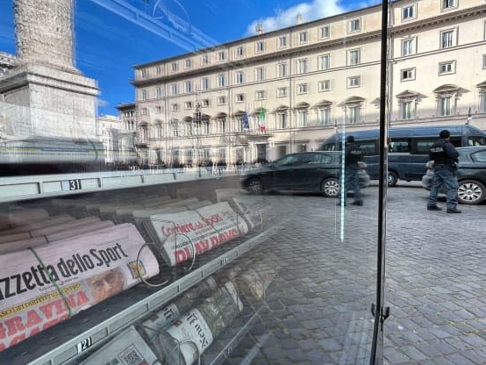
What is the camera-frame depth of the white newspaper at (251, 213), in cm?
227.0
